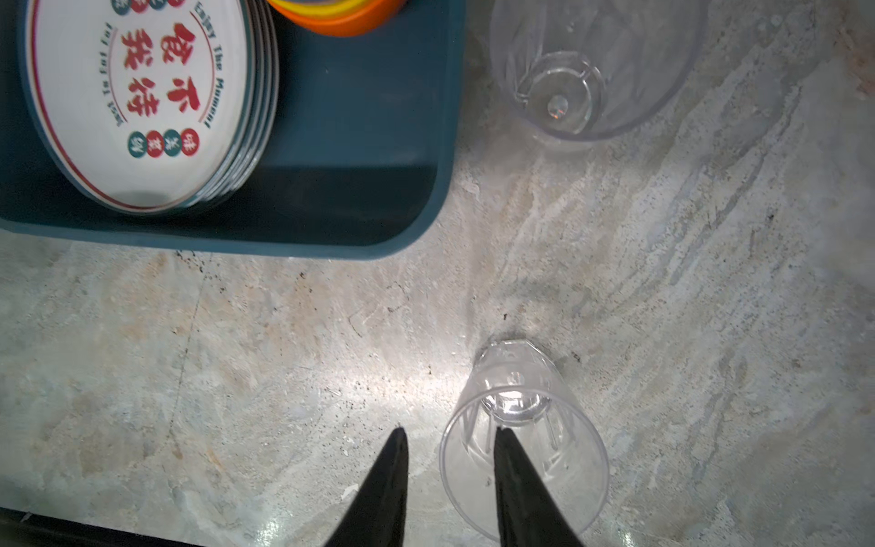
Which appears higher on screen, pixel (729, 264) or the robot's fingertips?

Pixel (729, 264)

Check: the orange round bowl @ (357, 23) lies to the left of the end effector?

Yes

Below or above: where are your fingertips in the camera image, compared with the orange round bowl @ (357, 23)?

Below

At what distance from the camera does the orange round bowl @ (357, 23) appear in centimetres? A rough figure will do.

17 cm

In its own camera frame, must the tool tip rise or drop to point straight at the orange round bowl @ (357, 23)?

Up

